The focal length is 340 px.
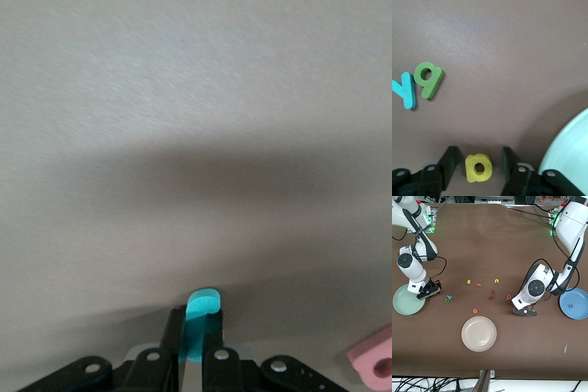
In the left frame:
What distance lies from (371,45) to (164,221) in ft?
0.37

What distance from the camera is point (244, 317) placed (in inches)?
6.29

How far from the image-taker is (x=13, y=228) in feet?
0.51

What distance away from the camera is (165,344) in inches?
5.08

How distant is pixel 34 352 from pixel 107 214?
0.260 ft

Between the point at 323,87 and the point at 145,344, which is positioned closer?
the point at 323,87

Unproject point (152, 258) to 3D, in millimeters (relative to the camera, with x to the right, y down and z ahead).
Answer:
(-19, 28, 156)

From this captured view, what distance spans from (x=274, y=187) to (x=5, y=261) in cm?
12.6

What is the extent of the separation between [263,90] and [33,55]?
3.71 inches

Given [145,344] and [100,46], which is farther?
[145,344]

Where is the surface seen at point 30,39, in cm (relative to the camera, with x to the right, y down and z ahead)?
(-6.6, -6.3, 14.1)

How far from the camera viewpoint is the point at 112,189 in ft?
0.49

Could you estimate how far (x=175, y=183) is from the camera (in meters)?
0.15

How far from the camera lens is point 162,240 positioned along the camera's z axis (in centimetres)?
15.4

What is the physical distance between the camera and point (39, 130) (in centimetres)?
14.7

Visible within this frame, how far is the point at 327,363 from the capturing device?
0.16 m

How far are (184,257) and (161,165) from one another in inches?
1.69

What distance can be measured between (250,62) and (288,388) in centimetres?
11.8

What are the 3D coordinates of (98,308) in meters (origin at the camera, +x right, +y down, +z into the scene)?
(-0.045, 0.053, 0.162)

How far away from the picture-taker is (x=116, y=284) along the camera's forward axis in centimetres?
15.9
